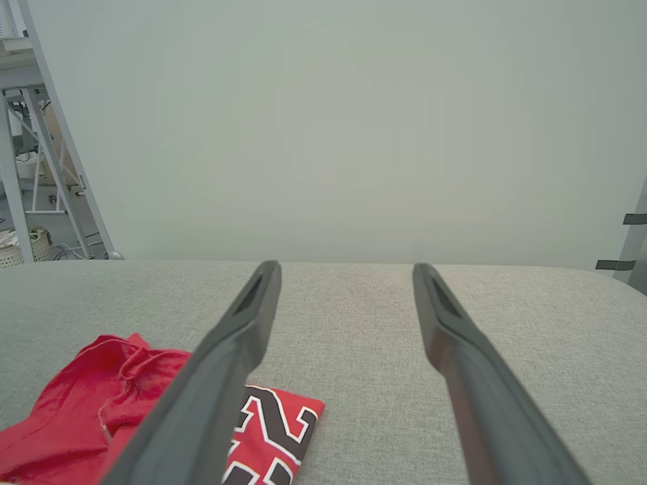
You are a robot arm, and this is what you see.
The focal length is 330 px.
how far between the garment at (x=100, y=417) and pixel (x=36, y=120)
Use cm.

About 163.6 cm

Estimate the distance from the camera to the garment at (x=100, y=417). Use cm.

About 23.5 cm

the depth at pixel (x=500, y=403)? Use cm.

About 6.3 cm

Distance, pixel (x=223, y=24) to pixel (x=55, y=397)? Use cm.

About 62.3 cm

